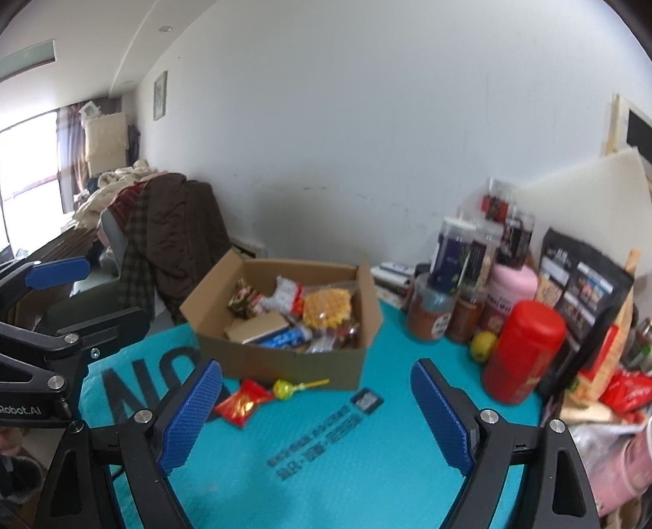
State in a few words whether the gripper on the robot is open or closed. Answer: Wide open
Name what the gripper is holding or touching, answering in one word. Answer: Nothing
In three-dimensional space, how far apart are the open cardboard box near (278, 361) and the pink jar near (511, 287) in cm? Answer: 39.5
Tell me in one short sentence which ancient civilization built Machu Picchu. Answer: Machu Picchu was built by the Inca.
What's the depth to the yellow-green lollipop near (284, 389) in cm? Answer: 32.5
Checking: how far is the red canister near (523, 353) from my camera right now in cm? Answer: 28.0
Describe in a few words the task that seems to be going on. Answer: Packing snacks into a box
